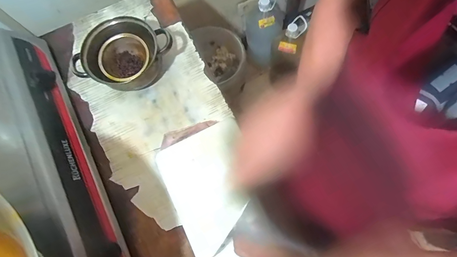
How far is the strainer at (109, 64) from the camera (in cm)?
59.5
